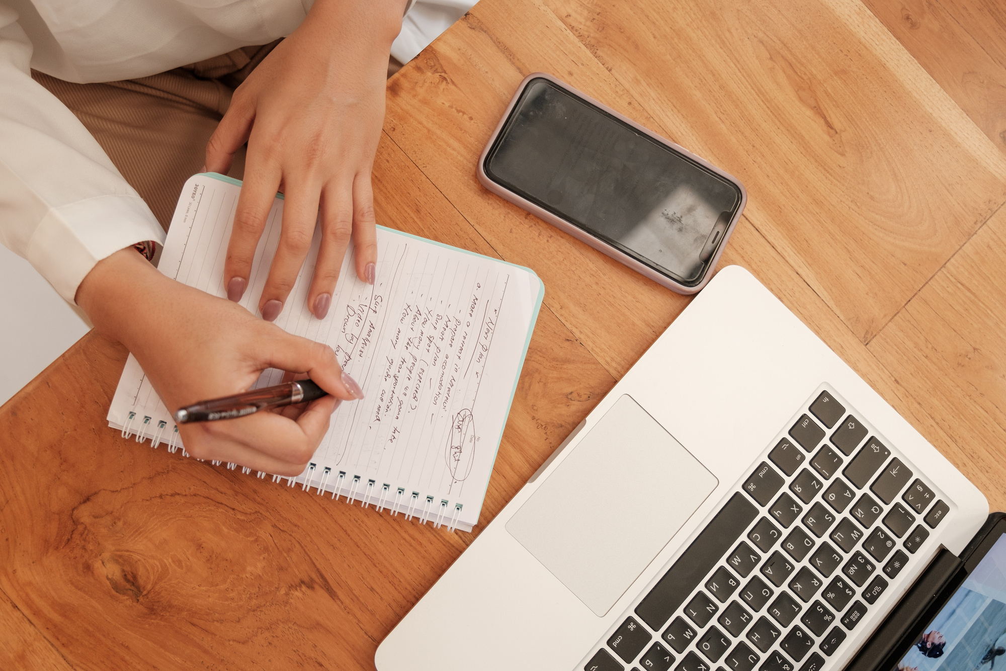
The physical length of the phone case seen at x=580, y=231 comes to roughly fifteen centimetres.
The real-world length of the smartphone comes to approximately fifteen centimetres.
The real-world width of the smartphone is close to eight centimetres.
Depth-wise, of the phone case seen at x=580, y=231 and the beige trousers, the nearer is the phone case.
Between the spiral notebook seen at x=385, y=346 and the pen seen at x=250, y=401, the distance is eight centimetres.
